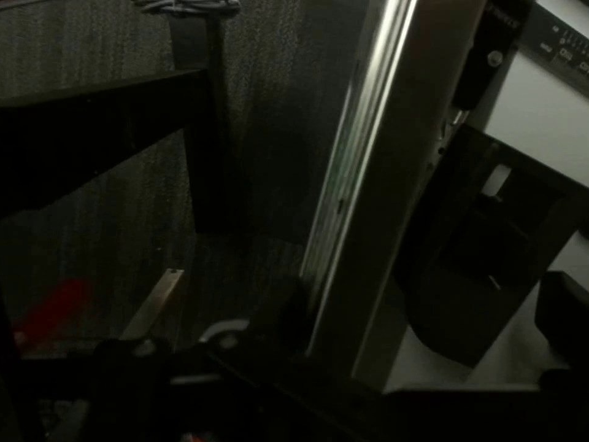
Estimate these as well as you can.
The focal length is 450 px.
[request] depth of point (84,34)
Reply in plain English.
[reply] Close to 949 millimetres.
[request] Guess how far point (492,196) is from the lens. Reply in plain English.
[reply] 162 millimetres.
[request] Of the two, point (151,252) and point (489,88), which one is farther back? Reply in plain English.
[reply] That would be point (151,252).
